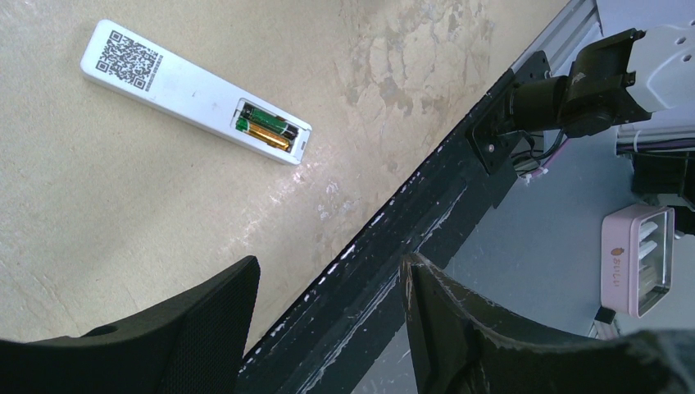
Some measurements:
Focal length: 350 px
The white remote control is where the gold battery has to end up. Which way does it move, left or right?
Left
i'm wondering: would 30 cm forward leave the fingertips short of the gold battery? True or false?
False
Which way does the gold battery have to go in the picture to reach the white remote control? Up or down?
Up
